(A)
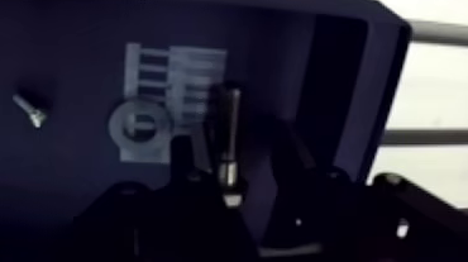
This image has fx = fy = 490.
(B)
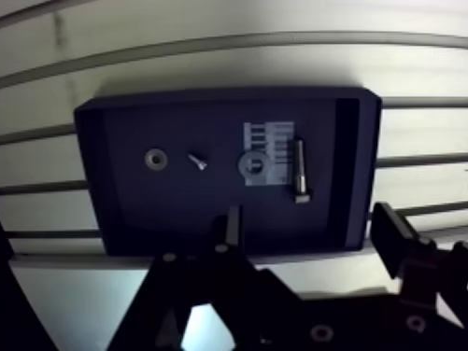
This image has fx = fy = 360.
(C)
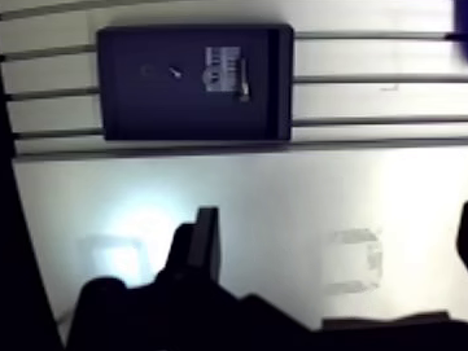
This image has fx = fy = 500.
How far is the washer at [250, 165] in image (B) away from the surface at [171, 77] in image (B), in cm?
8.7 centimeters
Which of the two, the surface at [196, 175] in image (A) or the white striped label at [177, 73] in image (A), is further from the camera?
the white striped label at [177, 73] in image (A)
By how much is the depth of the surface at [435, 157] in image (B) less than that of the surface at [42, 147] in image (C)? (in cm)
31.4 centimeters
